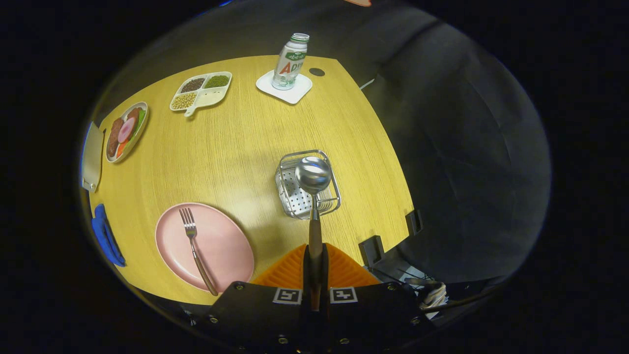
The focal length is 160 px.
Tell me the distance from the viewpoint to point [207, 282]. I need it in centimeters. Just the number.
18.0
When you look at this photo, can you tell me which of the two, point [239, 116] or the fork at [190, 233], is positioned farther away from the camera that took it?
point [239, 116]
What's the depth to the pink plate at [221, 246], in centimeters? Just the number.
23.1
